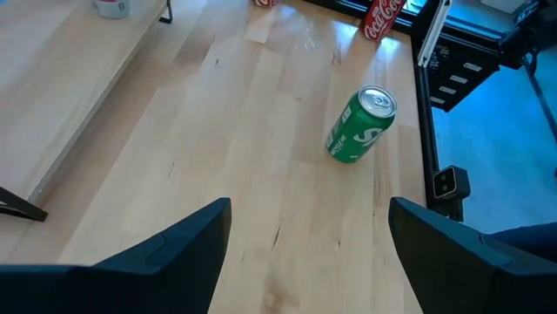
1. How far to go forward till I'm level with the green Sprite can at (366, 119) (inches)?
10.4 inches along the approach axis.
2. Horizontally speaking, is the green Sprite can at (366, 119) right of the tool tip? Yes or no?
yes
